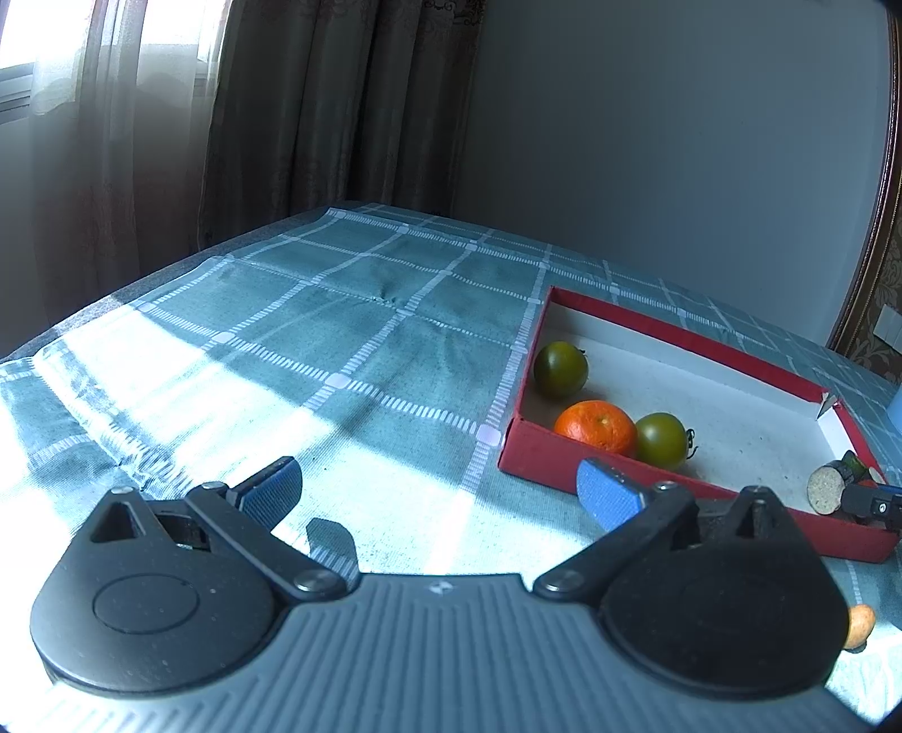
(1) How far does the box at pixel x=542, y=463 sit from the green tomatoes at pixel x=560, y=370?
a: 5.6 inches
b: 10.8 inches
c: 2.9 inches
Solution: c
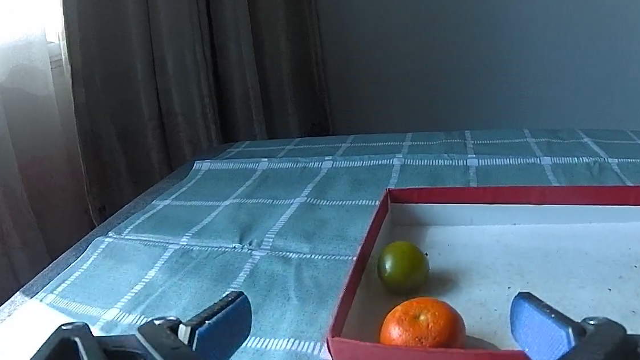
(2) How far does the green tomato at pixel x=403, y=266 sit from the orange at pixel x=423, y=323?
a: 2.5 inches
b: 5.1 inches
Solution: a
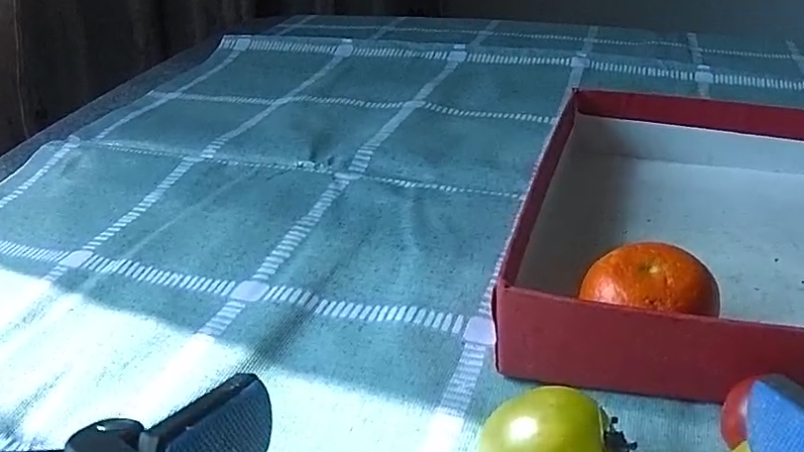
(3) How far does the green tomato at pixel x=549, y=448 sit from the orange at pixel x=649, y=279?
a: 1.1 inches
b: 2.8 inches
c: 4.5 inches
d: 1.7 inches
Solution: b
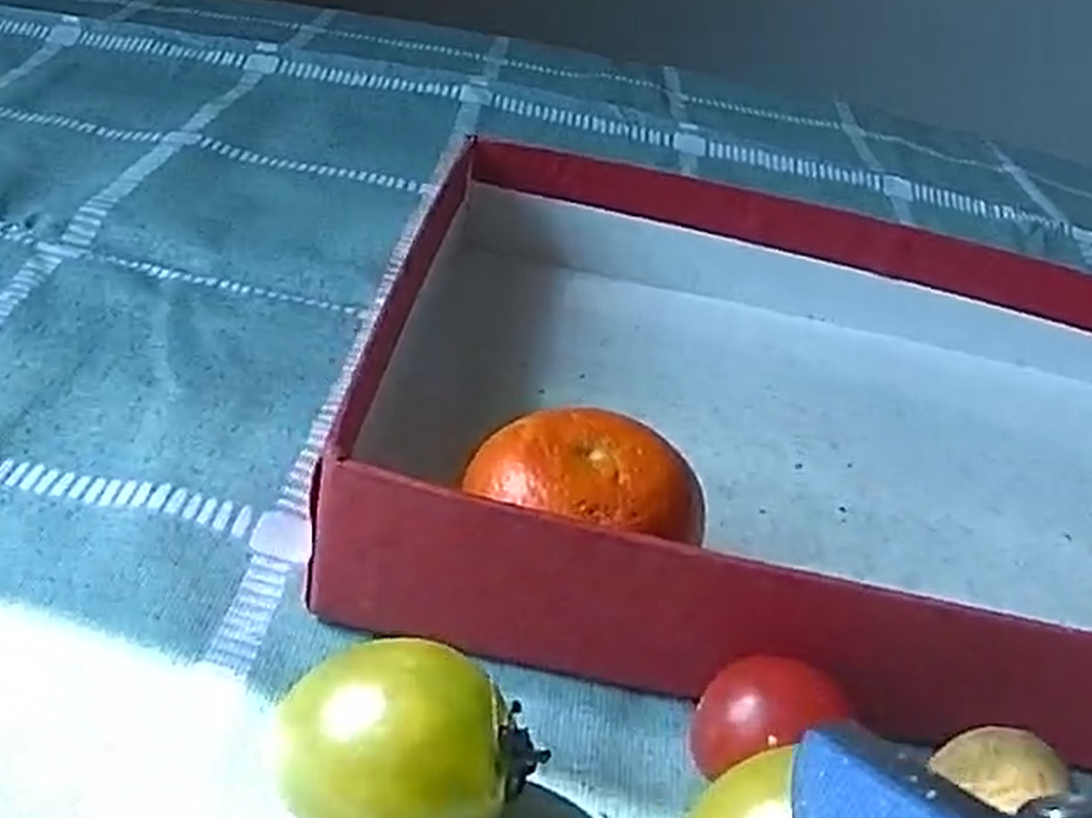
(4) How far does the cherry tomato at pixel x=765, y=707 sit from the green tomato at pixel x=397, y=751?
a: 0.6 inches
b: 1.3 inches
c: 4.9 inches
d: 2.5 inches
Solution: d
